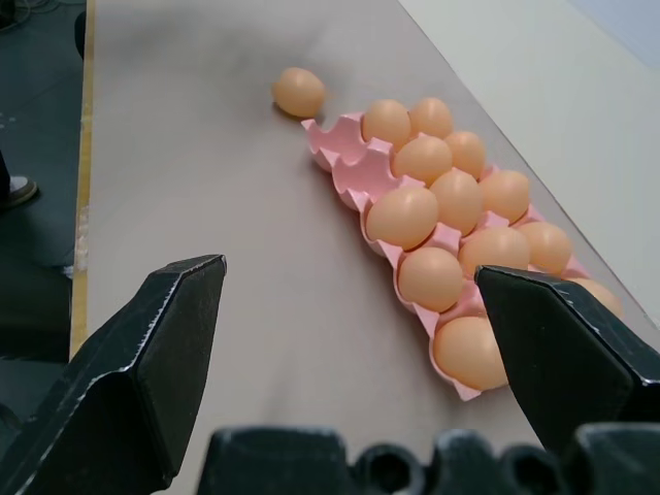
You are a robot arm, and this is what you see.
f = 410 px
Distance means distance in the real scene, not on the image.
Question: Give me the direct distance from point <203, 293> to point <395, 65>.
Answer: 0.446 m

Question: Is point <289, 393> less than 0.5 m away from where the picture was taken? Write 1 for yes and 0 for no.
Answer: 1

Question: Calculate the distance from point <356, 398> to point <534, 267>.
Answer: 0.149 m

Question: Straight-line distance, point <548, 225> to point <289, 393>?
Answer: 0.205 m

